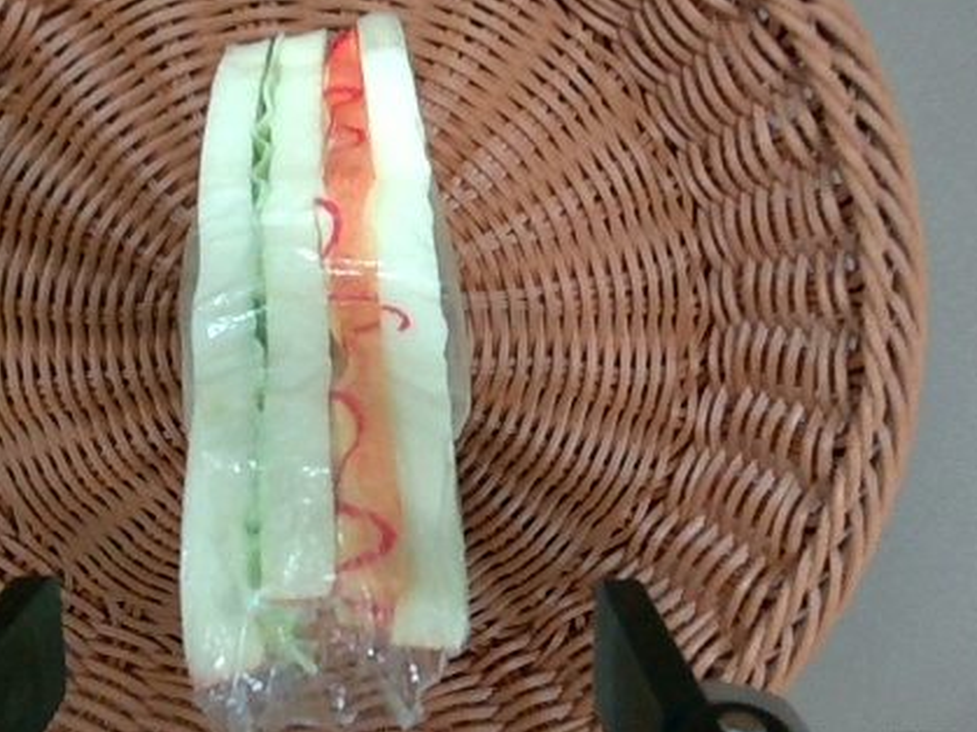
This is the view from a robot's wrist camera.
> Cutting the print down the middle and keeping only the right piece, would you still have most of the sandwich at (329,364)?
no
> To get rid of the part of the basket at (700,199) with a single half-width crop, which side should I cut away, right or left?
right
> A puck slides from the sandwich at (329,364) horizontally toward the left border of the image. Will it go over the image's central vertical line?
no
